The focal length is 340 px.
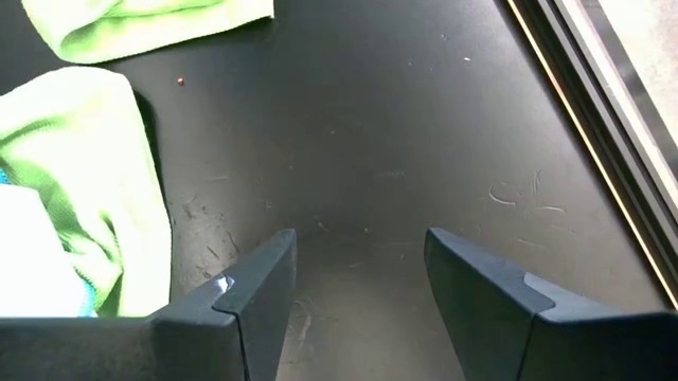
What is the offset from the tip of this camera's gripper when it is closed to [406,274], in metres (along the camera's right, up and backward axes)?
(0.037, -0.040, -0.130)

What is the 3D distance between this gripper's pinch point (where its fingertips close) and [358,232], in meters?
0.130

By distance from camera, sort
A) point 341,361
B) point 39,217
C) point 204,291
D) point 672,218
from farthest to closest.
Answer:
point 672,218, point 341,361, point 39,217, point 204,291

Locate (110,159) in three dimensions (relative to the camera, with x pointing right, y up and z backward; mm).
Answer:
(-143, 20, -216)

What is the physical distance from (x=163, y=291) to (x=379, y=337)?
14.2 cm

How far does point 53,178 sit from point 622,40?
0.427 m

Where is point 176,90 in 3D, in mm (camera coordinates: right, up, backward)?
(-112, 70, -238)

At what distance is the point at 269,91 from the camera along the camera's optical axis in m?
0.246

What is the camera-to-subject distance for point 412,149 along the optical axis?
0.825ft

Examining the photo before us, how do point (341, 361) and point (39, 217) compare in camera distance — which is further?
point (341, 361)

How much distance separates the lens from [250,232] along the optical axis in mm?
231

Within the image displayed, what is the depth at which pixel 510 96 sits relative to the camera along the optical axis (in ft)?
0.871

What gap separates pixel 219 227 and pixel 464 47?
0.227 m

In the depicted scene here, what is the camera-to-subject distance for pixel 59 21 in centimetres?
22.1

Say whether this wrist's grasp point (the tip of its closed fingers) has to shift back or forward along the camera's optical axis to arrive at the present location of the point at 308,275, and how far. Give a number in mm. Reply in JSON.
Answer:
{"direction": "forward", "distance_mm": 122}

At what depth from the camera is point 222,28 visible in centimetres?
24.6

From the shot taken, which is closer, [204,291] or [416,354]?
[204,291]

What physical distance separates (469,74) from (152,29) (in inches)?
9.21

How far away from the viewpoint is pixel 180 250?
0.737ft

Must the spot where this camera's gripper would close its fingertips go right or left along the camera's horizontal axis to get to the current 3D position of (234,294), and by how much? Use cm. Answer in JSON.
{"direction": "left", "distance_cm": 3.0}

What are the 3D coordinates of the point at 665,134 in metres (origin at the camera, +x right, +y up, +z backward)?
(0.257, 0.044, -0.267)

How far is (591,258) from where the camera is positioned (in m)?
0.256

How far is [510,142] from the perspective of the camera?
26.0cm

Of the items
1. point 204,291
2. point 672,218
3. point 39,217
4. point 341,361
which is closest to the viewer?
point 204,291

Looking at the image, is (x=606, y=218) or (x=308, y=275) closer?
(x=308, y=275)

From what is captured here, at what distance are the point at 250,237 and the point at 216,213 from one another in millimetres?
28

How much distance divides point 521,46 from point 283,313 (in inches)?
11.24
